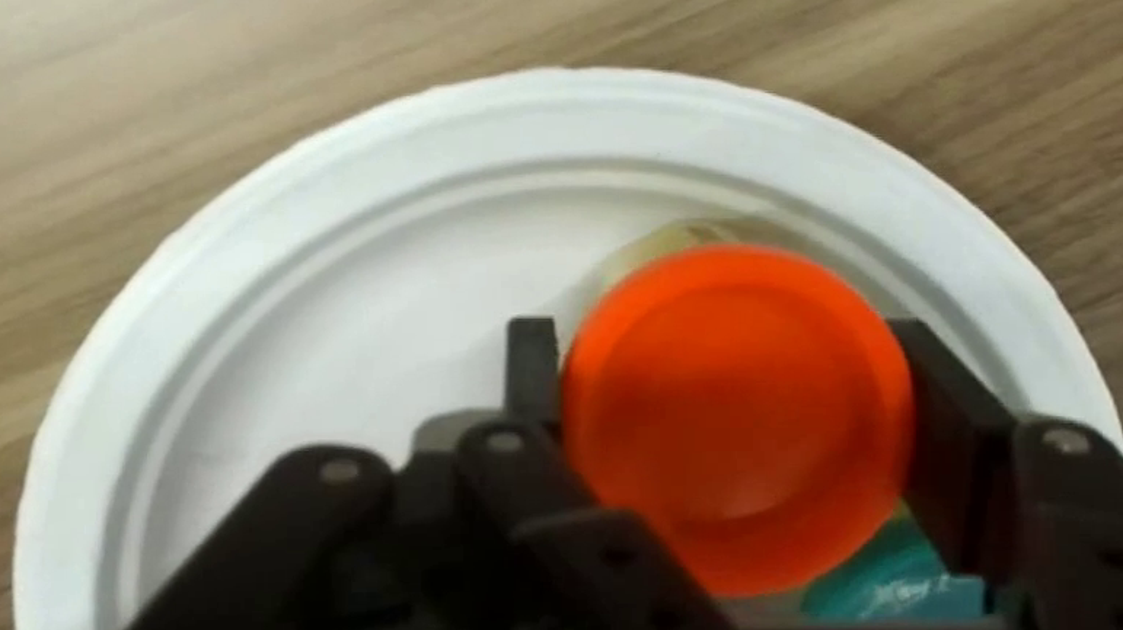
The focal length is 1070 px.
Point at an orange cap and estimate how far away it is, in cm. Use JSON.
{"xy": [740, 419], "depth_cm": 15.2}
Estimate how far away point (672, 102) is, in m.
0.18
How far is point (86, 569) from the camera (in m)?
0.20
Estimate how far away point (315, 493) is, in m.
0.11
